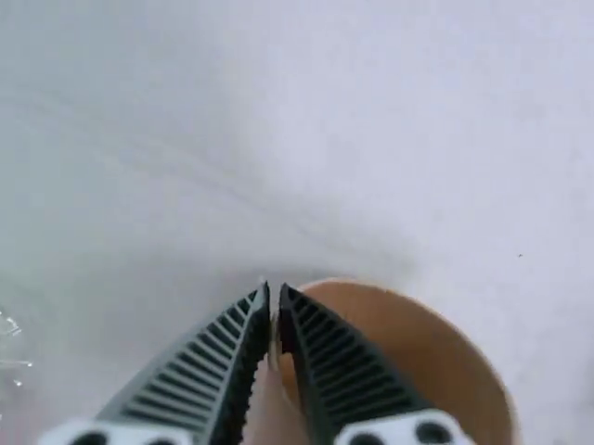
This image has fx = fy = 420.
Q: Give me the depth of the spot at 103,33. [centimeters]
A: It's roughly 13.7 cm from the lens.
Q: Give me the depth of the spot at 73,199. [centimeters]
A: It's roughly 15.4 cm from the lens.
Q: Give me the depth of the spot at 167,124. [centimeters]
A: It's roughly 14.5 cm from the lens.
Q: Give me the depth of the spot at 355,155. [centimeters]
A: It's roughly 14.5 cm from the lens.
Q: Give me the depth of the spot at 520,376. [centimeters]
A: It's roughly 16.8 cm from the lens.
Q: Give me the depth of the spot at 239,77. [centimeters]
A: It's roughly 13.9 cm from the lens.
